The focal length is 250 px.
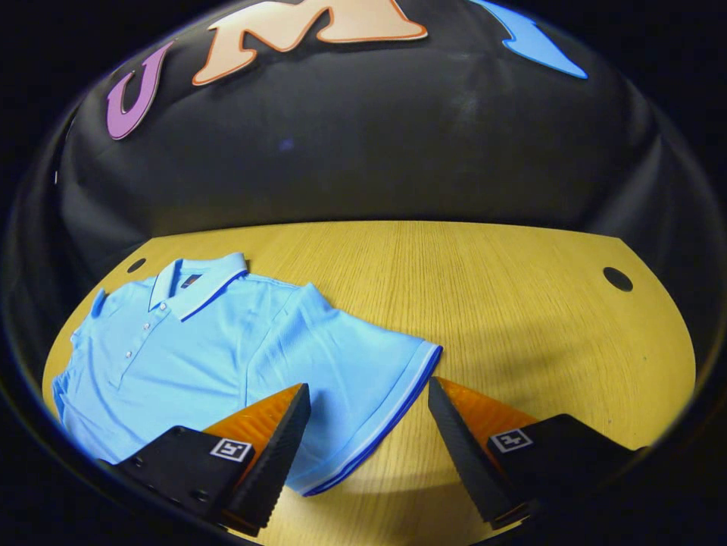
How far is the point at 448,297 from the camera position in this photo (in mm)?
234

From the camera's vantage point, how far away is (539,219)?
13.38 inches

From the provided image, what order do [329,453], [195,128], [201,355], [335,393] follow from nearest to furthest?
1. [329,453]
2. [335,393]
3. [201,355]
4. [195,128]

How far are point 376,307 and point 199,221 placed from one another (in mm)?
429

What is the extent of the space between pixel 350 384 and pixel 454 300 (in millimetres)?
136

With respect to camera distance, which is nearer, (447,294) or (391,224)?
(447,294)

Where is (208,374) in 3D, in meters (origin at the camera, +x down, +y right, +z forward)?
(0.099, -0.135, 0.161)

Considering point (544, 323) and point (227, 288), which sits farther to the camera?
point (227, 288)

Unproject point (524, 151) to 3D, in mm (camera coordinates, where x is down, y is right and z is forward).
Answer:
(-211, 240, 260)

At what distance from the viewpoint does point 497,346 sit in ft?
0.58

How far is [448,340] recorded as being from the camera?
7.50 inches

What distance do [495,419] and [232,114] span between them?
48.5 centimetres

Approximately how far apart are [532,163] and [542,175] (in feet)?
0.10

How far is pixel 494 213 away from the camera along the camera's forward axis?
35.0 cm

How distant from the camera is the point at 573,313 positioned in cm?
18.7

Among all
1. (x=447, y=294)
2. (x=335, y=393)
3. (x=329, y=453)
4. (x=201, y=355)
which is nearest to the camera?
(x=329, y=453)

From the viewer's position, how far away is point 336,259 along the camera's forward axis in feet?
1.01

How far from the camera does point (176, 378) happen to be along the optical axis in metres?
0.15

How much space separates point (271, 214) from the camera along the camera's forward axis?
397 mm

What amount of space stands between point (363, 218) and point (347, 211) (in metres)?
0.03

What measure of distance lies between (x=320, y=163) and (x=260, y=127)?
0.405 feet

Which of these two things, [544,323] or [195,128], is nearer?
[544,323]

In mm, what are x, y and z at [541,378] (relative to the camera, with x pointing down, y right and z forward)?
(96, 146, 141)
